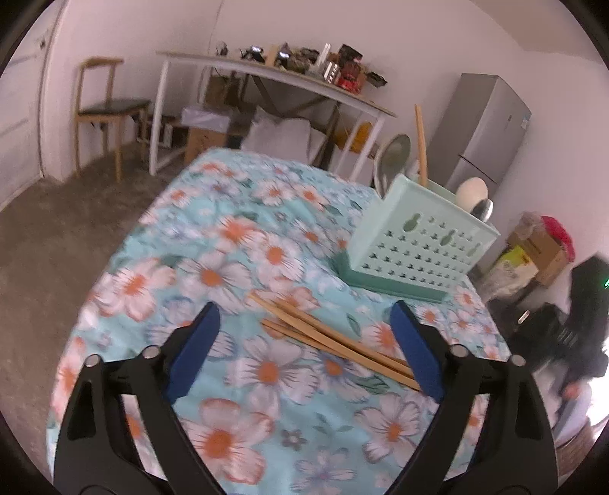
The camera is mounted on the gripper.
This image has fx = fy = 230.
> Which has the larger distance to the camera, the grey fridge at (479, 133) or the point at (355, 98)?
That's the grey fridge at (479, 133).
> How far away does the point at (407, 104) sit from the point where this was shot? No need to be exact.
Somewhere near 1.84 m.
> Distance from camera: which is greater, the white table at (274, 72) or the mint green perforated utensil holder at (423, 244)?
The white table, by depth.
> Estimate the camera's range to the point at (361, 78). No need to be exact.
I'd say 1.54 m.
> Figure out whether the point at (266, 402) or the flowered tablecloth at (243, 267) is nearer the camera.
The point at (266, 402) is in front.
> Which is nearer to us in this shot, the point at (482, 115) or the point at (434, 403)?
The point at (434, 403).
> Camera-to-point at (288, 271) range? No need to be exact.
The camera is 0.23 m from the point at (288, 271).
